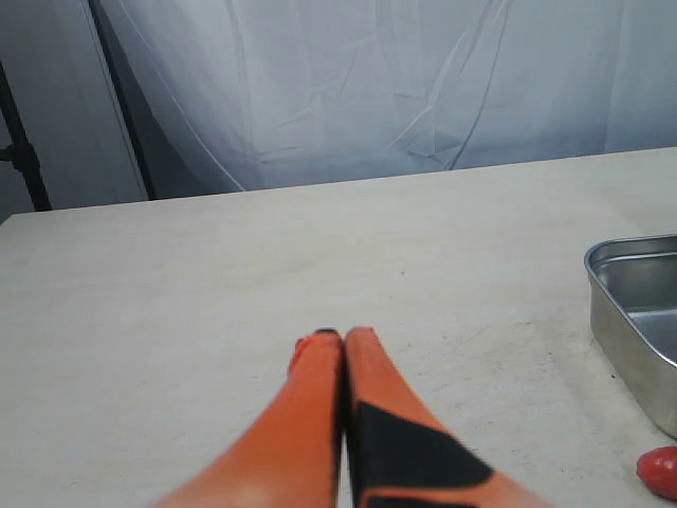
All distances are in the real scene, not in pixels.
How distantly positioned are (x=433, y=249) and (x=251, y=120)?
333 millimetres

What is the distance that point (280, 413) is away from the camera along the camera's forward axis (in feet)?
0.27

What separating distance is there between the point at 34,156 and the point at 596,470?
0.75 metres

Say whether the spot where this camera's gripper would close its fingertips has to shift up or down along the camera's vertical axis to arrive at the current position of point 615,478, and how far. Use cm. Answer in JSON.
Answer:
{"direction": "down", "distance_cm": 10.7}

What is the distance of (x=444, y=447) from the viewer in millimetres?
72

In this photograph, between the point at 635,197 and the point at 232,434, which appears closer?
the point at 232,434

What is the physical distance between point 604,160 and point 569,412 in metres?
0.44

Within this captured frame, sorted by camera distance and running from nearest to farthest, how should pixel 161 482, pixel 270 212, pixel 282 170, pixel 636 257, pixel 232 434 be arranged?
pixel 161 482
pixel 232 434
pixel 636 257
pixel 270 212
pixel 282 170

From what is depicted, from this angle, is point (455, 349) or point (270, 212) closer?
point (455, 349)

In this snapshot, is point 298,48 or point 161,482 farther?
point 298,48

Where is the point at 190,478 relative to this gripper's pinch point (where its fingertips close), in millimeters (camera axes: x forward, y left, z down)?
(199, 90, 118)

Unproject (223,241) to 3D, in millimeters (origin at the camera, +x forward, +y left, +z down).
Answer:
(576, 125, 13)

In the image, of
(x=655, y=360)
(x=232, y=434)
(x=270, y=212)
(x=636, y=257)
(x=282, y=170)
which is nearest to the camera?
(x=655, y=360)

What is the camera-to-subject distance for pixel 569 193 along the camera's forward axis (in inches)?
23.80

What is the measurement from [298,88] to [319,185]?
13.2cm

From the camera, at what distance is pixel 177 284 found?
1.672ft

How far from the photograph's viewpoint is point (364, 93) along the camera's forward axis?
701mm

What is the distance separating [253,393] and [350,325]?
0.322 feet

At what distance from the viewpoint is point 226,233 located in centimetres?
59.3

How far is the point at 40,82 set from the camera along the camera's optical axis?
0.97m

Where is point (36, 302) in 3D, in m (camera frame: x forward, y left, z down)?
(0.504, 0.288, 0.069)

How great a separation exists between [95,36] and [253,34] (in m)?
0.44

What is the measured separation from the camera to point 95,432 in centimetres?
35.7

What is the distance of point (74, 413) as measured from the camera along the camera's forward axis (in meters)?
0.37

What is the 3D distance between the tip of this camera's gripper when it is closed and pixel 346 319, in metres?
0.32

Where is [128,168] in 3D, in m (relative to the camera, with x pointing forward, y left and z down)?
(1.067, 0.425, -0.125)

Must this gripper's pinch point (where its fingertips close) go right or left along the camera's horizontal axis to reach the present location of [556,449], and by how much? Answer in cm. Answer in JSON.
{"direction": "right", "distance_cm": 12.9}
